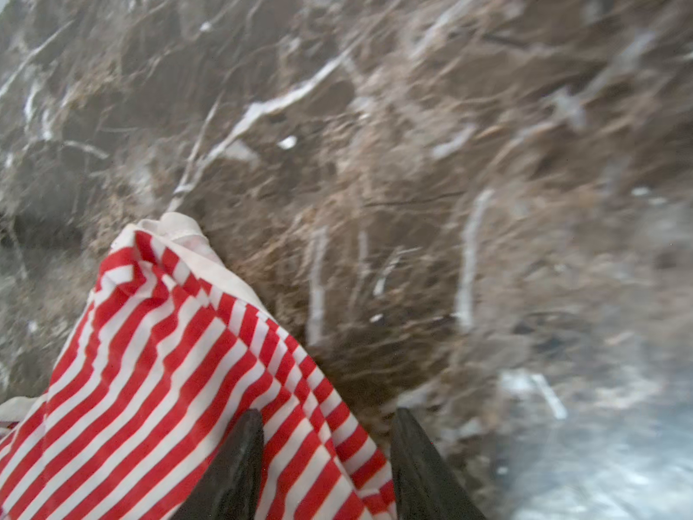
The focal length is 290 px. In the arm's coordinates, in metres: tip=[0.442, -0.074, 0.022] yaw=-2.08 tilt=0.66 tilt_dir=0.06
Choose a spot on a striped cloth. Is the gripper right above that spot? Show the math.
Striped cloth: at (175, 356)
Going straight down, the gripper lands at: (323, 429)
Offset right in the image ≈ -0.041 m
Offset up in the image ≈ 0.023 m
Image right, in the arm's axes = (cos(yaw), sin(yaw)) = (cos(-2.08), sin(-2.08)) = (-0.487, -0.873)
Image up, in the arm's axes = (-sin(yaw), cos(yaw)) = (0.873, -0.487)
Move = offset right × image right + offset up × image up = -0.041 × (-0.487, -0.873) + 0.023 × (0.873, -0.487) = (0.040, 0.025) m
Goal = tip + move = (0.442, -0.074) + (0.040, 0.025) = (0.482, -0.049) m
Distance to move = √(0.040² + 0.025²) = 0.047 m
Lined up (within 0.02 m)? 0.047 ≥ 0.02, so no
